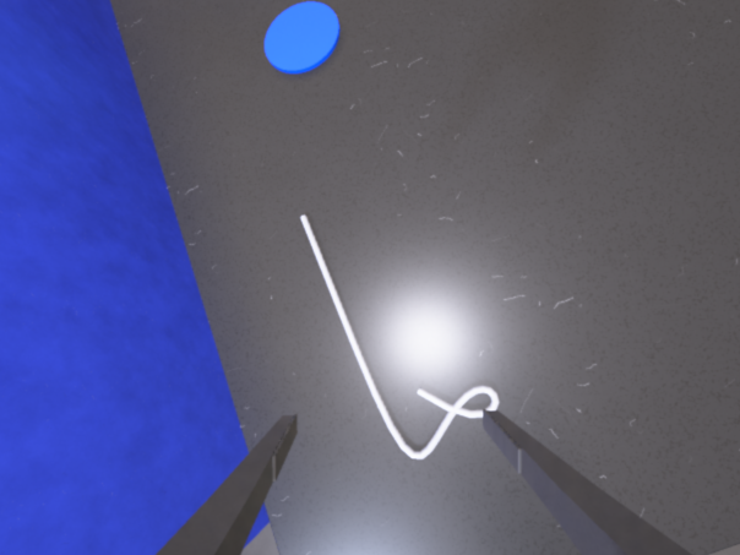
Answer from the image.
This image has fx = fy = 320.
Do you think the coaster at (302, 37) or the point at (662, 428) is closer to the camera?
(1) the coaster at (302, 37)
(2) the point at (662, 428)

2

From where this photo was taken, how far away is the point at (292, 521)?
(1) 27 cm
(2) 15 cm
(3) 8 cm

1

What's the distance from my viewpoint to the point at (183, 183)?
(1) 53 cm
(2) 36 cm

2

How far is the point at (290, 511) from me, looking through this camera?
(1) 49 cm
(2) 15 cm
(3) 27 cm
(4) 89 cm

3

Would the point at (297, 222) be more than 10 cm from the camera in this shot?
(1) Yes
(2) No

1

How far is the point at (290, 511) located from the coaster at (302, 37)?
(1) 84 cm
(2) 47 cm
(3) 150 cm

2

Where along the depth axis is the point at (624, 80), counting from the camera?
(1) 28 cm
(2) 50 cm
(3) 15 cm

1

